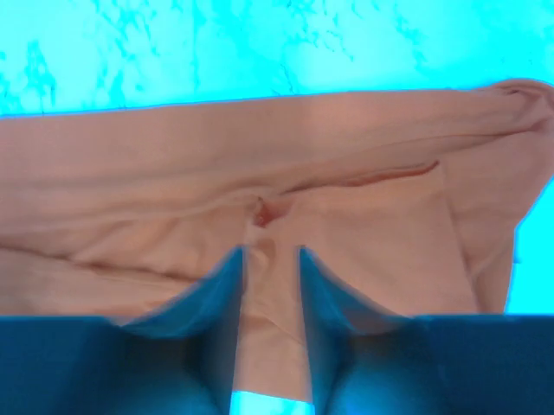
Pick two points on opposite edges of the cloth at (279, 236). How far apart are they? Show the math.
Physical span ≈ 23.9 cm
Opposite edges: (269, 99), (292, 397)
Apparent span = √((292 − 269)² + (397 − 99)²) = 299 px
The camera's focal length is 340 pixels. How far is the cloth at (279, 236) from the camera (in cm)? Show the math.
Depth = focal length × physical span ÷ apparent span = 340 × 23.9 ÷ 299 = 27.2 cm
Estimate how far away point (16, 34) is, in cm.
30.4
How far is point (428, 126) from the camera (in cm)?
25.2
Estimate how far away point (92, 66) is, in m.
0.295
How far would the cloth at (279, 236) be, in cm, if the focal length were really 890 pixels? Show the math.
Depth = focal length × physical span ÷ apparent span = 890 × 23.9 ÷ 299 = 71.1 cm
